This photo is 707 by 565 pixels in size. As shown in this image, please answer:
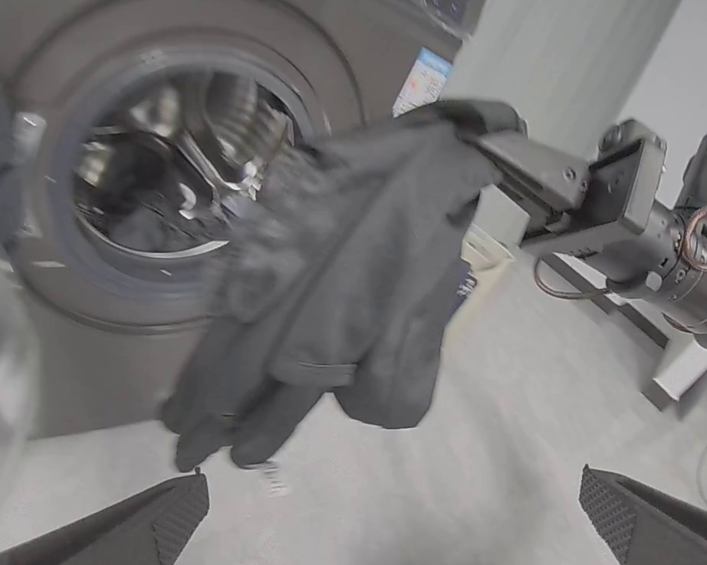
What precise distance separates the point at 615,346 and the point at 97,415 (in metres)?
2.243

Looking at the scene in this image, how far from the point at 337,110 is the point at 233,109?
31.4 centimetres

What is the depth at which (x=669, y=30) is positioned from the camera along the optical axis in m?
1.692

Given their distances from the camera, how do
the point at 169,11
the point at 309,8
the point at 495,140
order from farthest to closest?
the point at 309,8 → the point at 169,11 → the point at 495,140

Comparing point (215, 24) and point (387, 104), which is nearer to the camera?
point (215, 24)

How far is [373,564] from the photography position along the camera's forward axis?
606 mm

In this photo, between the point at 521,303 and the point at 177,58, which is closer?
the point at 177,58

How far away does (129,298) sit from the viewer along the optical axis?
1.574 feet

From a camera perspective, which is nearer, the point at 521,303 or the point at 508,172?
the point at 508,172

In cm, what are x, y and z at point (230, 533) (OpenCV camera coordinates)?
(-20.4, 40.3, 56.7)

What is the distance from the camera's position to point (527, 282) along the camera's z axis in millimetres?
2058

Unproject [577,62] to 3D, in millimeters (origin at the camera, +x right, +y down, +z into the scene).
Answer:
(995, -1001, 1481)

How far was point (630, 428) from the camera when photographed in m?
1.277

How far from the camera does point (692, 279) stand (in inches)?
7.13

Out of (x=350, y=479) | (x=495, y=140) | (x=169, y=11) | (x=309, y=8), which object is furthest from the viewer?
(x=350, y=479)

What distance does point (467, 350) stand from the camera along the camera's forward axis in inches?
50.29

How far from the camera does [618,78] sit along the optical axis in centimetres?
174.8

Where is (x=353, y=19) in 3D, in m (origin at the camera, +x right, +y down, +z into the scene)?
(-0.005, -0.292, 0.391)

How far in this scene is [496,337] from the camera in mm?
1431

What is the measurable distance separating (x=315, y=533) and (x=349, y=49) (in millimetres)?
735

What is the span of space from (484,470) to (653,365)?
1771 millimetres

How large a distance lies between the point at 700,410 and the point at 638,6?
2208 mm

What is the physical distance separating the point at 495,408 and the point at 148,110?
111.7 centimetres
